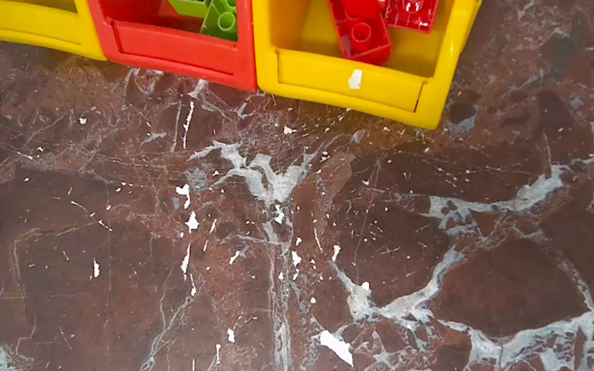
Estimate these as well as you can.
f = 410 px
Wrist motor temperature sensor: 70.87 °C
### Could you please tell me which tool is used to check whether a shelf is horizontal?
A spirit level

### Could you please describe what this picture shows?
Yellow and red plastic bins, two of them holding toy bricks, sit at the top of a reddish-brown, marble-like surface with pale veins and white specks.

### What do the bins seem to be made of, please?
They seem to be made of plastic.

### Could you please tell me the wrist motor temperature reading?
The wrist motor temperature reading is 70.87 °C.

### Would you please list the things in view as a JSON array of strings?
["yellow bins", "red bin", "green toy bricks", "red toy bricks", "reddish-brown marble-like surface", "white specks"]

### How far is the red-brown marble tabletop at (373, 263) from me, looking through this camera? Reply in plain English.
In camera coordinates, the red-brown marble tabletop at (373, 263) has a depth of 27 cm.

